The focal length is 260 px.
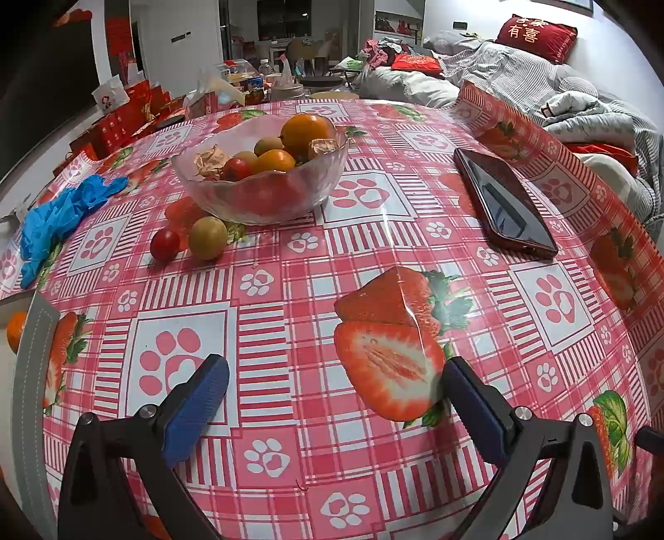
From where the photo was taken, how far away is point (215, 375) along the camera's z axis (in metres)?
0.095

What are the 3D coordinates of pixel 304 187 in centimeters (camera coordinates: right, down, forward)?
(-1.8, -5.6, 14.3)

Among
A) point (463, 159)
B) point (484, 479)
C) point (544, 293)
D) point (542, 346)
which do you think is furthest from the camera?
point (463, 159)

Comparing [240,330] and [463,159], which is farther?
[463,159]

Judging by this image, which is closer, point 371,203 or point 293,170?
point 293,170

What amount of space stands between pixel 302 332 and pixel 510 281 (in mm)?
143

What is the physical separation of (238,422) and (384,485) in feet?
0.228

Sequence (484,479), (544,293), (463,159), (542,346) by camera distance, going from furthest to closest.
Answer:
1. (463,159)
2. (544,293)
3. (542,346)
4. (484,479)

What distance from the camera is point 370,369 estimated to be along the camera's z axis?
114mm

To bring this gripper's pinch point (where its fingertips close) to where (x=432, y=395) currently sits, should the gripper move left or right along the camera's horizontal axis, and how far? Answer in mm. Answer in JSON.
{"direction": "right", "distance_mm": 46}

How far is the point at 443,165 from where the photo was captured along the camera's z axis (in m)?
0.242

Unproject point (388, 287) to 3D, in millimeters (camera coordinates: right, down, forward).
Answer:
(31, 2, 143)

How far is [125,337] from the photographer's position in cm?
11.6

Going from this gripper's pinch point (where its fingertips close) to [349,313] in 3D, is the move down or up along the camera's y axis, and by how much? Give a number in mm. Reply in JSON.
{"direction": "up", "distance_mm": 19}

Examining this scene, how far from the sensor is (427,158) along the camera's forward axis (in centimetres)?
24.8

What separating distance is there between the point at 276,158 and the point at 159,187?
0.158m

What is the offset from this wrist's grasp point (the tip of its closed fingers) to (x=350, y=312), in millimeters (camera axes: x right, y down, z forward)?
(8, -20, 2)

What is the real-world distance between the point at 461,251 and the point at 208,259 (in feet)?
0.554

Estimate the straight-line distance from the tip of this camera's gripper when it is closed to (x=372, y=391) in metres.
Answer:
0.032

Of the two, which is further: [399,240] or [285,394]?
[399,240]

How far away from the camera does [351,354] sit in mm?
119

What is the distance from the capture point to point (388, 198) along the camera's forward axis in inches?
7.66

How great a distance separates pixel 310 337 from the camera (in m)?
0.123

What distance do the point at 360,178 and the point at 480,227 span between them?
11.2 cm

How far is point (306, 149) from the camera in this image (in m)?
0.173

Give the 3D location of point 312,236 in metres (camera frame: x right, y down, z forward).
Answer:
(-0.015, -0.031, 0.166)

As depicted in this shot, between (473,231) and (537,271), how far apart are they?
6.3 centimetres
